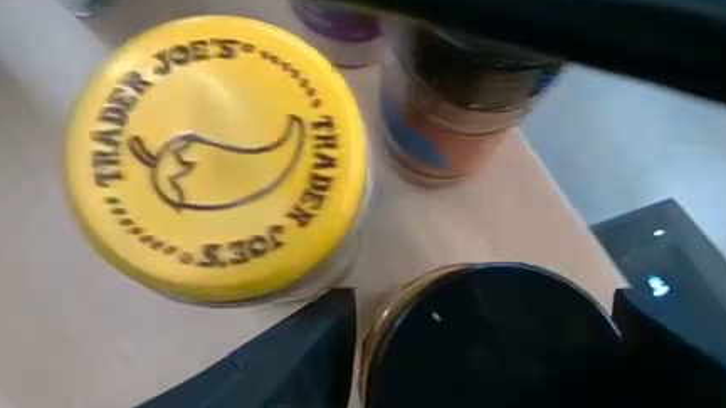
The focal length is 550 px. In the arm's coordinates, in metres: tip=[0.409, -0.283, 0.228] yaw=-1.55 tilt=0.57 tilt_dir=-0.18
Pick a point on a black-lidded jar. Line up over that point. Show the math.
Black-lidded jar: at (496, 387)
Spot straight below the gripper: (486, 309)
Offset right in the picture ≈ -0.004 m
Offset up in the picture ≈ -0.013 m
Picture right, in the arm's axes = (cos(yaw), sin(yaw)) = (cos(-1.55), sin(-1.55)) = (0.021, -1.000)
Picture up, in the arm's axes = (-sin(yaw), cos(yaw)) = (1.000, 0.021)
Move = offset right · picture right + offset up · picture up = -0.004 · (0.021, -1.000) + (-0.013) · (1.000, 0.021) = (-0.013, 0.004) m
Target = tip + move = (0.409, -0.283) + (-0.013, 0.004) = (0.396, -0.279) m
Length of the move = √((-0.013)² + 0.004²) = 0.014 m
Lined up to begin with (within 0.02 m)? 0.014 < 0.02, so yes
